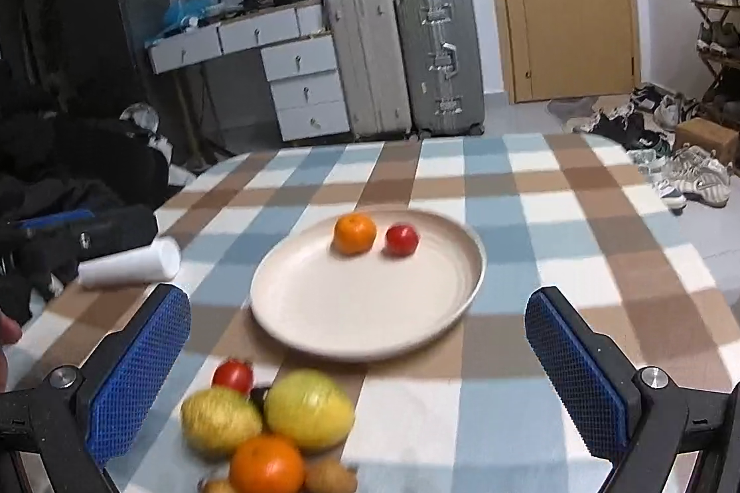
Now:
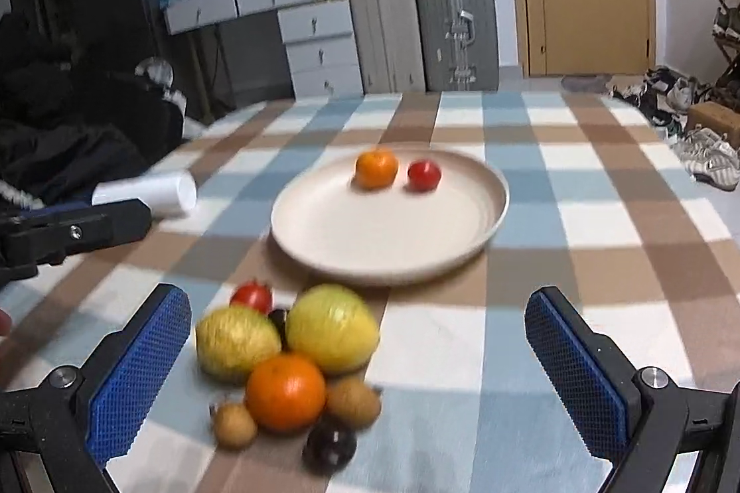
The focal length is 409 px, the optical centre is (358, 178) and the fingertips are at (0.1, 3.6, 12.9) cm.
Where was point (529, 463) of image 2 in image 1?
out of view
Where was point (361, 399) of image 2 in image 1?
[336, 480]
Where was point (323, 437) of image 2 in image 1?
out of view
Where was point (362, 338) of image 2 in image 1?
[336, 421]
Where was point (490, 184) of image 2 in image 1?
[467, 248]
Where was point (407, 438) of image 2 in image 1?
out of view
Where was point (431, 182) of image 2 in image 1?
[408, 247]
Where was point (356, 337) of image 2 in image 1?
[331, 421]
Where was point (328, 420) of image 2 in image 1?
out of view
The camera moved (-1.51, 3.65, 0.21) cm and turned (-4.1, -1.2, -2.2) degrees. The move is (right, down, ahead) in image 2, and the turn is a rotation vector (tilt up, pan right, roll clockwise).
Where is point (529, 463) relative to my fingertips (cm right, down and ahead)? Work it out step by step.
In image 1: out of view, so can't triangulate
Depth by eye ≈ 15.3 cm
Right of the camera ≈ 8.5 cm
Down from the camera ≈ 14.1 cm
Offset = (right, down, depth) − fingertips = (8.5, 14.1, 15.3) − (0.1, 3.6, 12.9) = (8.4, 10.5, 2.4) cm
Would the fingertips close on that exact spot? no
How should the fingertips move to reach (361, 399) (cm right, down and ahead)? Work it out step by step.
In image 1: (336, 480)
Lens distortion: too large to triangulate
Depth by eye ≈ 18.4 cm
Right of the camera ≈ 0.2 cm
Down from the camera ≈ 11.1 cm
Offset = (right, down, depth) − fingertips = (0.2, 11.1, 18.4) − (0.1, 3.6, 12.9) = (0.1, 7.5, 5.5) cm
Would the fingertips close on that exact spot? no
